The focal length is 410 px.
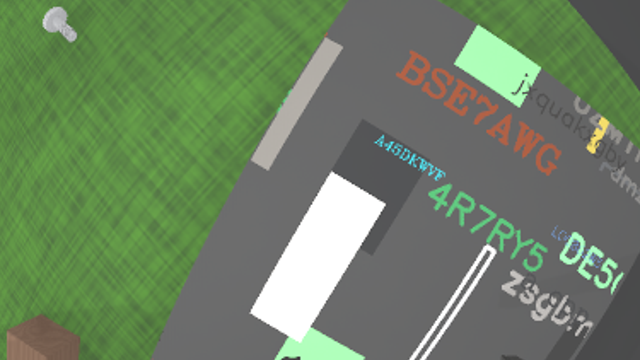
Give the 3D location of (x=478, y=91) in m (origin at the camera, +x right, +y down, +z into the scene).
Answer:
(0.058, -0.034, 0.141)

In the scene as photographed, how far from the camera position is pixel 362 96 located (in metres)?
0.145

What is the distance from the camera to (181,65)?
0.181 metres

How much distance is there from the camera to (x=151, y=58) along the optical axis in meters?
0.182

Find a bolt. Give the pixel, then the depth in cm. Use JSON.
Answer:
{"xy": [57, 23], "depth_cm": 17.8}

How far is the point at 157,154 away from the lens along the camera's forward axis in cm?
18.2

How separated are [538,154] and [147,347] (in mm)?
202

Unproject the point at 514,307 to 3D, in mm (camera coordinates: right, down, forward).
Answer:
(75, 49, 139)

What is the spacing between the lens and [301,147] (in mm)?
148

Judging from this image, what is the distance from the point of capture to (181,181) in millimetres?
181

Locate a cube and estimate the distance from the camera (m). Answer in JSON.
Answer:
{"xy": [43, 357], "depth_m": 0.157}

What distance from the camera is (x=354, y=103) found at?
0.478ft

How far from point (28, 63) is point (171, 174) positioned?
124mm

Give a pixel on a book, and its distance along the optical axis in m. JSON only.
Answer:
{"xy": [405, 253], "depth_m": 0.144}

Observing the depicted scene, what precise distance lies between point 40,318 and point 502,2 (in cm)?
29.3

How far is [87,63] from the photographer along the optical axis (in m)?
0.186

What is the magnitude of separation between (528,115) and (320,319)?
4.39 inches
